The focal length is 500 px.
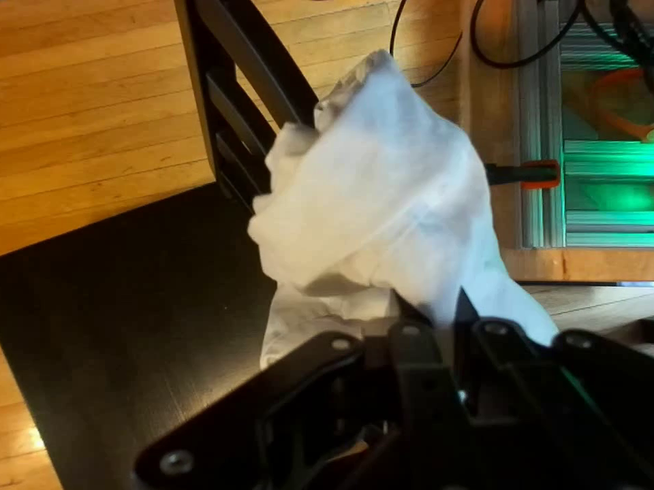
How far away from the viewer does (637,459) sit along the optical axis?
7.4 centimetres

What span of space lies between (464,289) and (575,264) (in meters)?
0.447

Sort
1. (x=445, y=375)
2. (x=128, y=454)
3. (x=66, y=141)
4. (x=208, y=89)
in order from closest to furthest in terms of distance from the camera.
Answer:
(x=445, y=375), (x=208, y=89), (x=128, y=454), (x=66, y=141)

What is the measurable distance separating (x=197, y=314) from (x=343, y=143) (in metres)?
0.695

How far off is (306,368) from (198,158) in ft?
4.127

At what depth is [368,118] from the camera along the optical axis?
0.502 feet

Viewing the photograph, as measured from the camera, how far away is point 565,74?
521 millimetres

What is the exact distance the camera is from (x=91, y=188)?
128.9 centimetres

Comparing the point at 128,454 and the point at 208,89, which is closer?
the point at 208,89

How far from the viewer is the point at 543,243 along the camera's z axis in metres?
0.508

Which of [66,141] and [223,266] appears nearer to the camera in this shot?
[223,266]

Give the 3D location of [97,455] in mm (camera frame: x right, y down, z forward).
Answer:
(-356, 327, 781)

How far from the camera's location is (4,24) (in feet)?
4.382

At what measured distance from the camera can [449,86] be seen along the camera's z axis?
48.50 inches

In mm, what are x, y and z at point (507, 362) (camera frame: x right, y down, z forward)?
(39, 25, 107)

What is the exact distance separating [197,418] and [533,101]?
525 mm

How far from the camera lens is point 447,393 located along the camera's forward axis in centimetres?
9.5

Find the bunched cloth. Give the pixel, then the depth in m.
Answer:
[368,203], 0.148 m
